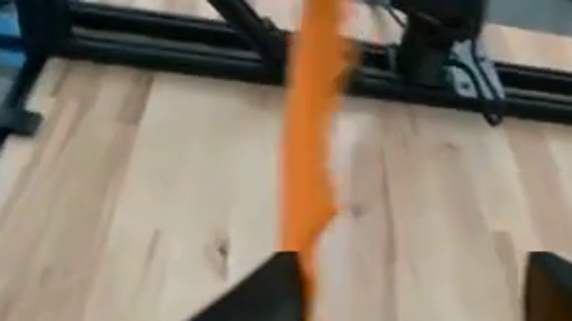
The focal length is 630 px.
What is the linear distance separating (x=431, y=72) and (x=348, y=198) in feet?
0.583

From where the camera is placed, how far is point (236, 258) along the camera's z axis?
0.476m

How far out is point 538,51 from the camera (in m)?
0.740

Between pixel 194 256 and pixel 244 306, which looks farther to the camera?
pixel 194 256

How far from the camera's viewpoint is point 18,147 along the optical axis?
20.97 inches

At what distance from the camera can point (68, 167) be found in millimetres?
523

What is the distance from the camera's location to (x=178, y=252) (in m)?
0.475

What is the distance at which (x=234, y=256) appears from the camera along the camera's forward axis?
0.477 meters

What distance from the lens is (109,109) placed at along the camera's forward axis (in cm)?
57.9

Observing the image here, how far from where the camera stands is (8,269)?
1.474ft

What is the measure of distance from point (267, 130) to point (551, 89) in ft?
1.100

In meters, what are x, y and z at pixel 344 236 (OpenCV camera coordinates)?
(0.049, 0.062, 0.502)

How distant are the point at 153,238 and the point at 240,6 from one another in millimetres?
234

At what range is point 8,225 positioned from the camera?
47.6 cm

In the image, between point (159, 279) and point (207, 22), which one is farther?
point (207, 22)

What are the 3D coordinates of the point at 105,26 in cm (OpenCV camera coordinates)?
(-17.7, -13.3, 65.0)

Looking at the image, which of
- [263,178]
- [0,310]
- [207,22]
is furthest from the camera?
[207,22]

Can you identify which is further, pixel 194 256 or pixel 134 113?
pixel 134 113

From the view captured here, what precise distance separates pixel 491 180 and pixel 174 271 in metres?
0.299

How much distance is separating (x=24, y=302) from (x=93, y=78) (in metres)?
0.244

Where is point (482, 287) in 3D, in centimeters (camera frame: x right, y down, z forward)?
(15.6, 10.1, 47.8)

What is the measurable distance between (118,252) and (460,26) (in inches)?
14.11

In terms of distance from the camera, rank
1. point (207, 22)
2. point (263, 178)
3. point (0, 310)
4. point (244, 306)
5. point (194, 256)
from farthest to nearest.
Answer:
1. point (207, 22)
2. point (263, 178)
3. point (194, 256)
4. point (0, 310)
5. point (244, 306)
